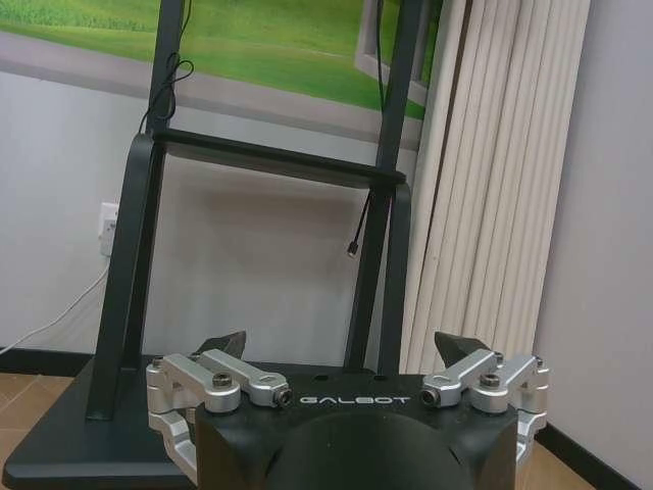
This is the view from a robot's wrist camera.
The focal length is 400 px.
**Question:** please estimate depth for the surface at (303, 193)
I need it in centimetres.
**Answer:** About 102.6 cm

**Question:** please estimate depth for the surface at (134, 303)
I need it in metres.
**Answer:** About 0.838 m

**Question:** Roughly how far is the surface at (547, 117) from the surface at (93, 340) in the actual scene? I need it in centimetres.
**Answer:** About 123.8 cm

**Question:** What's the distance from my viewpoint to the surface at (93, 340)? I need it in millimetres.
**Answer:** About 963 mm

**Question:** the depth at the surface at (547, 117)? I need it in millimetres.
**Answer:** About 974 mm

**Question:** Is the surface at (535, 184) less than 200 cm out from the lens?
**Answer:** Yes

